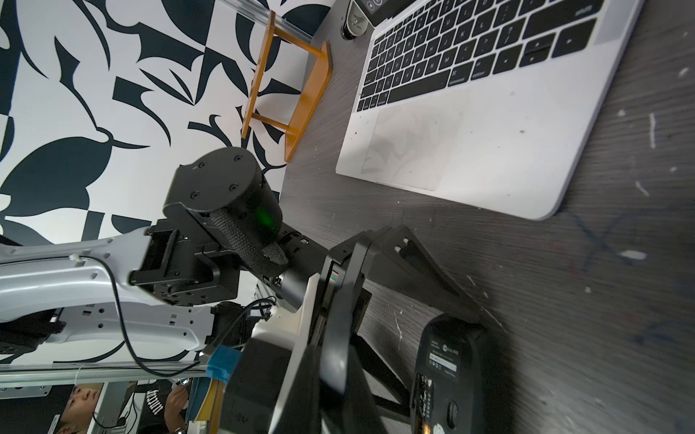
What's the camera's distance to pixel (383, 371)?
7.6 cm
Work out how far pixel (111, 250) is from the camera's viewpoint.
22.2 cm
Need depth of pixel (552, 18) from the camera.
15.7 cm
